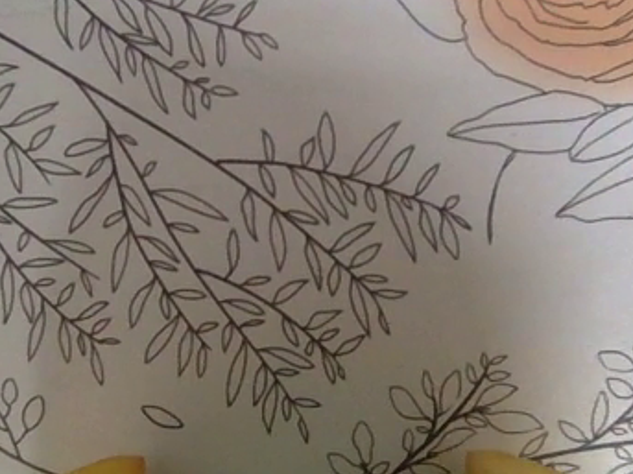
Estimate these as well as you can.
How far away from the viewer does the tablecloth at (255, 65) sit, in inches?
about 3.6 inches

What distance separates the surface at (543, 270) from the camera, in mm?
about 94 millimetres

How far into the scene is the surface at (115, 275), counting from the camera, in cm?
about 9.4 centimetres

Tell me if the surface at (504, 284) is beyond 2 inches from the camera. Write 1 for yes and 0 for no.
1

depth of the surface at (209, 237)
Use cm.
about 9.4 centimetres

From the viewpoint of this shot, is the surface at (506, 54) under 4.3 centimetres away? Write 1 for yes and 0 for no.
0

